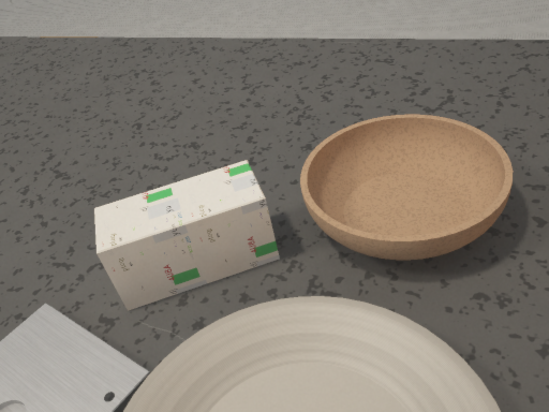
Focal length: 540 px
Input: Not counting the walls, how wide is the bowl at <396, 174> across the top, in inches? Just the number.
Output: 5
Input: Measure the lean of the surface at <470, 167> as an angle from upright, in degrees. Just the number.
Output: 41
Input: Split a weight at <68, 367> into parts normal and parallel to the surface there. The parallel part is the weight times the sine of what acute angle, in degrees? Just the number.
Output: 0
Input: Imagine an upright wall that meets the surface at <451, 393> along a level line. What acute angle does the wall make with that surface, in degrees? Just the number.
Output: 63
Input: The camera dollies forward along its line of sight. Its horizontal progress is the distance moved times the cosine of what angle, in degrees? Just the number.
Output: 39
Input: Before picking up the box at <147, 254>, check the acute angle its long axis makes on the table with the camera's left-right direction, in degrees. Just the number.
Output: 17
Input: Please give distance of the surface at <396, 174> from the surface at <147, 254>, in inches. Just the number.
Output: 7
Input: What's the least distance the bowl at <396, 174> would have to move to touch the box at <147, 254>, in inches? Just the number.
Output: 1
